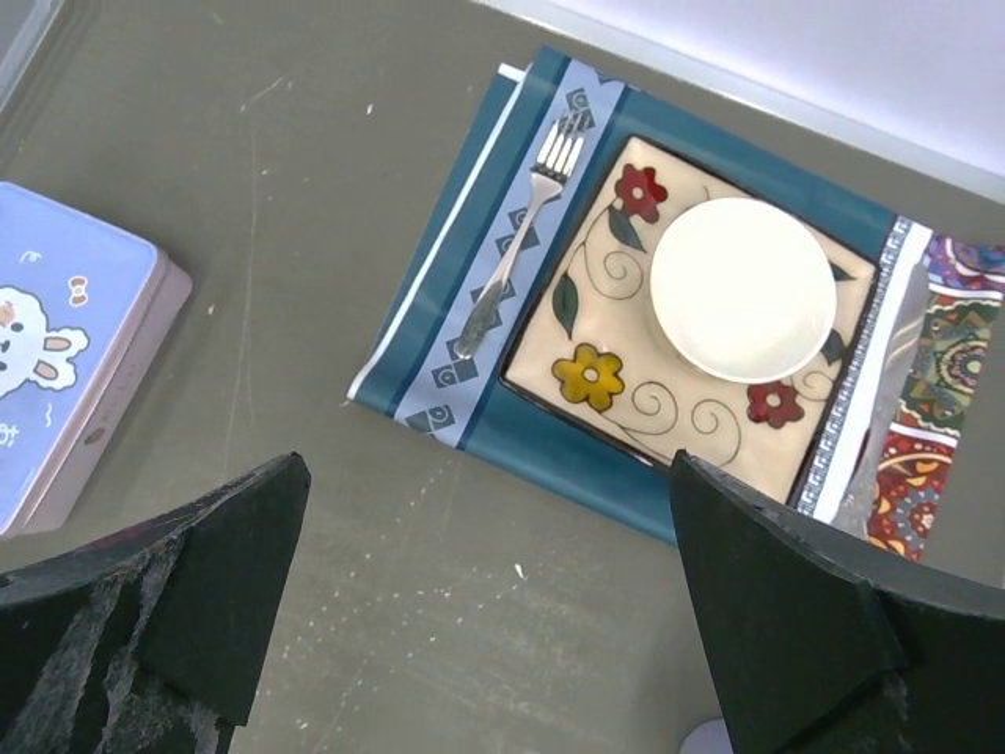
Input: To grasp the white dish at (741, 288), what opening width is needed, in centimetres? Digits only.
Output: 11.6
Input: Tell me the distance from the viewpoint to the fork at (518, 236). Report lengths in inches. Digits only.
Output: 17.2
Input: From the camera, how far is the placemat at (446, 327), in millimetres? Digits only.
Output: 428
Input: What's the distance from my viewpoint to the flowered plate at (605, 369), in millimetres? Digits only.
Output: 419
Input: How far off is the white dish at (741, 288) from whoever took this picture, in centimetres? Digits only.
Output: 37.8
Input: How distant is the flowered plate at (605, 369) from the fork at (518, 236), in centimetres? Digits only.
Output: 11.3
